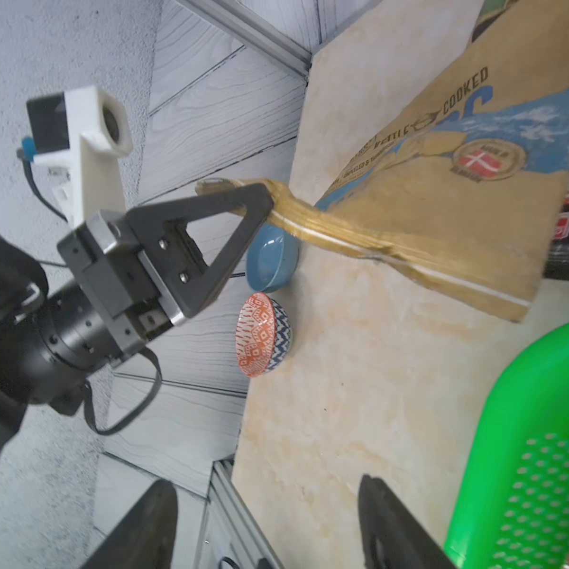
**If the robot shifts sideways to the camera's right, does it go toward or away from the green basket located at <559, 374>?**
toward

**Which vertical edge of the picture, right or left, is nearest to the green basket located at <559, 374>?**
right

